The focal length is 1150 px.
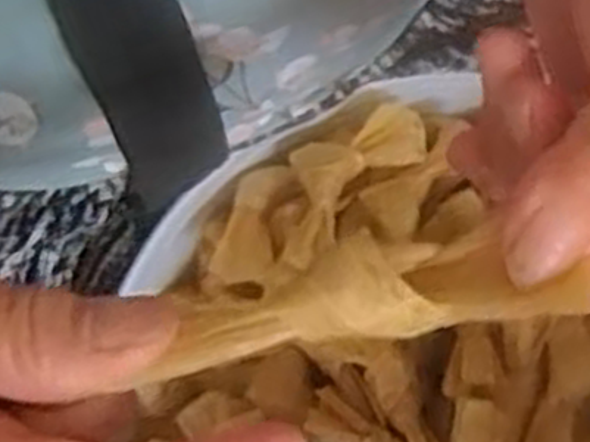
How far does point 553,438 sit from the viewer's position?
0.408m

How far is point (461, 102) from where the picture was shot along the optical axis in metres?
0.465

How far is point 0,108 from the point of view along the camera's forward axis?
0.328 meters

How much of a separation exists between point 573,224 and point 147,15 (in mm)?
142

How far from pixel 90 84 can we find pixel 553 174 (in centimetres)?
15.0

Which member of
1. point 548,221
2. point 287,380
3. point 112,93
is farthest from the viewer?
point 287,380

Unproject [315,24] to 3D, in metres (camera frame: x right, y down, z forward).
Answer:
(0.006, -0.057, 0.331)

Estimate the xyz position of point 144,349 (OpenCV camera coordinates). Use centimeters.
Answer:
(-3.0, 2.6, 24.1)

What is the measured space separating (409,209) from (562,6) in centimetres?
19.2

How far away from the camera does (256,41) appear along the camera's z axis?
33.3 centimetres

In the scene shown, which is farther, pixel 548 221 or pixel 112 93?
pixel 112 93

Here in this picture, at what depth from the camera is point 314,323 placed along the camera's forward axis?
0.247m

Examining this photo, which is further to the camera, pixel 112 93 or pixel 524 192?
pixel 112 93

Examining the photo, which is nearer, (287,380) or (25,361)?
(25,361)

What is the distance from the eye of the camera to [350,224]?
1.468 ft

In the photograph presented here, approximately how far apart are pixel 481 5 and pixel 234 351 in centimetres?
20.3

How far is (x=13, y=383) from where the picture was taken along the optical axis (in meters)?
0.242

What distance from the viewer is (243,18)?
1.056ft

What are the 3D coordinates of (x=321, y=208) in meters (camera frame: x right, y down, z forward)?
(0.010, -0.005, 0.434)

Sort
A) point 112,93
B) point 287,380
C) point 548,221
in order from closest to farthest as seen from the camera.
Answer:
1. point 548,221
2. point 112,93
3. point 287,380

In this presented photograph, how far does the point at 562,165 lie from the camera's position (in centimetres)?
23.3

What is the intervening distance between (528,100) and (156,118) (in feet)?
0.434
